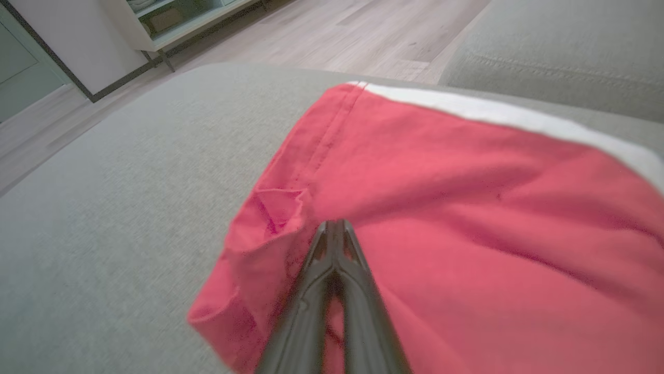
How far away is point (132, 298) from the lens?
154 millimetres

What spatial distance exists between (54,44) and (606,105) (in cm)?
234.5

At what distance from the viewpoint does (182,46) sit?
1.853m

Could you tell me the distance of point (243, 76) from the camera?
13.89 inches

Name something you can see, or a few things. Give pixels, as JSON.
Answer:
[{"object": "garment", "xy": [466, 197]}]

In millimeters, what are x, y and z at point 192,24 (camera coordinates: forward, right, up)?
(1590, -895, 1174)

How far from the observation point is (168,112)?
32.3 cm

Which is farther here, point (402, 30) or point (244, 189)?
point (402, 30)

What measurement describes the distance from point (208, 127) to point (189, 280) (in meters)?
0.180

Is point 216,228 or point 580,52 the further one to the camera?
point 580,52

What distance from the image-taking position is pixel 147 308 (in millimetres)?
147

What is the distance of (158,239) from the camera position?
7.06 inches

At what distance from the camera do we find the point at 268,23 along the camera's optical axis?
1802 millimetres

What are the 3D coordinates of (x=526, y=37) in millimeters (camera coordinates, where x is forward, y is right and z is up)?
(311, 246, 217)

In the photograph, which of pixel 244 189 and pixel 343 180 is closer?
pixel 343 180

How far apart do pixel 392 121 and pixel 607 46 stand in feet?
1.121

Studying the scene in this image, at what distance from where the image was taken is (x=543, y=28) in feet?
1.004

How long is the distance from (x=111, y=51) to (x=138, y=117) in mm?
1885
